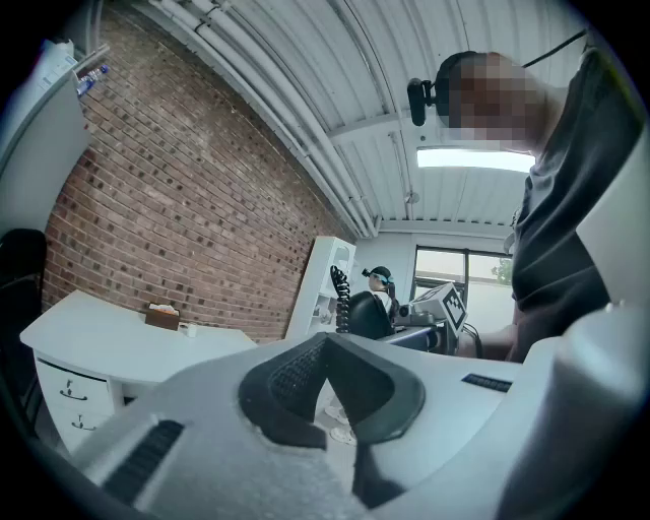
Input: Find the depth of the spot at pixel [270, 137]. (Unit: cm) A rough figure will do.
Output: 124
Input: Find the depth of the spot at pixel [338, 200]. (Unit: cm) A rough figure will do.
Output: 209
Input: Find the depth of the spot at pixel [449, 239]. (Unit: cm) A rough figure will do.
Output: 235
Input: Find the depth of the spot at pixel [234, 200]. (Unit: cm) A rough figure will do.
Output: 107
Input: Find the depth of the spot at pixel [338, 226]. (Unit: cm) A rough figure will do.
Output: 248
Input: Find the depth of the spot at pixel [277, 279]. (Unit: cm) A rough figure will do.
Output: 152
